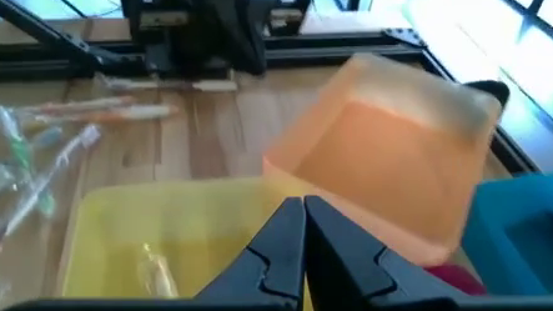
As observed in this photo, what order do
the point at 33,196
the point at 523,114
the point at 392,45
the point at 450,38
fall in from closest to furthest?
the point at 33,196 → the point at 392,45 → the point at 523,114 → the point at 450,38

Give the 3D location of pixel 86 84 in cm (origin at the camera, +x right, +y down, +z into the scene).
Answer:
(-26.1, -9.8, 54.8)

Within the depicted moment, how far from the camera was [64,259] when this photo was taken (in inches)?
14.23

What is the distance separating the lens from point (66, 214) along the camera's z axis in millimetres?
398

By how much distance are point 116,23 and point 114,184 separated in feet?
1.194

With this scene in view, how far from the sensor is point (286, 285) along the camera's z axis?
0.203 ft

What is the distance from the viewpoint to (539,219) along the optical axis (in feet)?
1.426

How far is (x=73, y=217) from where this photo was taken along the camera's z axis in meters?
0.395

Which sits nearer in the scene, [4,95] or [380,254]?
[380,254]

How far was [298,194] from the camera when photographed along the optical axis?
1.194ft

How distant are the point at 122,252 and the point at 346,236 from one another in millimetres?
338

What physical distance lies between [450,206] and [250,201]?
0.737ft

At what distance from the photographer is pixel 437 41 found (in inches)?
100.32

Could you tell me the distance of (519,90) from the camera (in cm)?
219.3

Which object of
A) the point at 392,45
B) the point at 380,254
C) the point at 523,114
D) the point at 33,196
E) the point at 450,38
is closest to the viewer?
the point at 380,254

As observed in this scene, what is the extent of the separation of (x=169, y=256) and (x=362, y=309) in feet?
1.114

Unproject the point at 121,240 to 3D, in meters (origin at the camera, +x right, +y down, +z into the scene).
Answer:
(-0.142, 0.078, 0.372)

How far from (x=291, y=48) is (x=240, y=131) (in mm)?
203

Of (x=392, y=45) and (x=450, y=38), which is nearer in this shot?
(x=392, y=45)

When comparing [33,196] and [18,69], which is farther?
[18,69]

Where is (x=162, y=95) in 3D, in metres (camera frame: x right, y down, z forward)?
(-0.153, -0.081, 0.541)

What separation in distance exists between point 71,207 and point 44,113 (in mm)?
155

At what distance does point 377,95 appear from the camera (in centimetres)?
55.5
